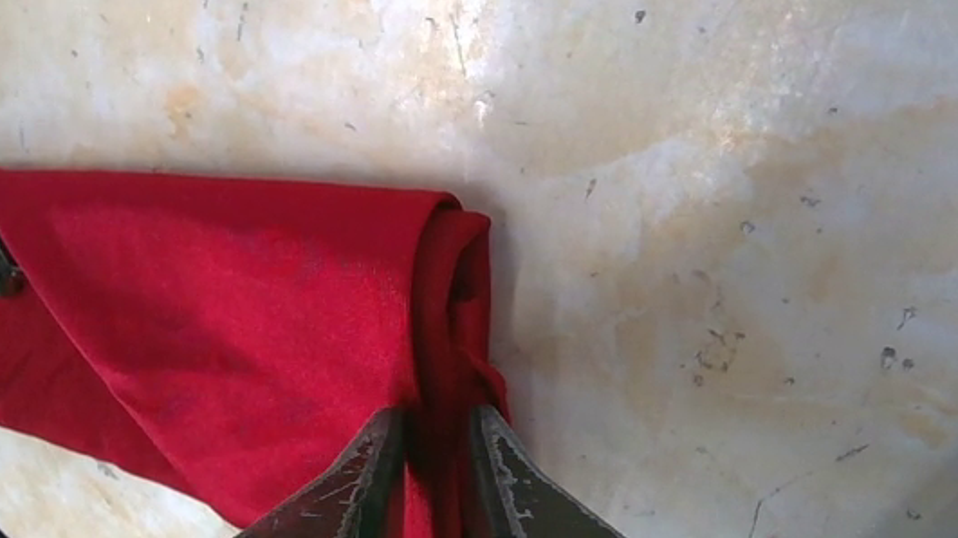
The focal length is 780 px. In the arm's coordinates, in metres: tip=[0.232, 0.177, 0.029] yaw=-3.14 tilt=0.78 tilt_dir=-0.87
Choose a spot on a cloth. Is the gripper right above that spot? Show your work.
Cloth: pixel (240, 311)
Where the gripper would land: (445, 417)
Offset right in the image: about -0.055 m
Offset up in the image: about 0.012 m
Image right, in the arm's axes = (cos(yaw), sin(yaw)) = (cos(-3.14), sin(-3.14)) = (-1.000, -0.002)
Image up, in the arm's axes = (-sin(yaw), cos(yaw)) = (0.002, -1.000)
Move = offset right * image right + offset up * image up = -0.055 * (-1.000, -0.002) + 0.012 * (0.002, -1.000) = (0.055, -0.012) m
New position = tip + move = (0.232, 0.177) + (0.055, -0.012) = (0.287, 0.165) m
Distance to move = sqrt(0.055^2 + (-0.012)^2) = 0.056 m
Lined up (within 0.02 m)? 0.056 >= 0.02, so no
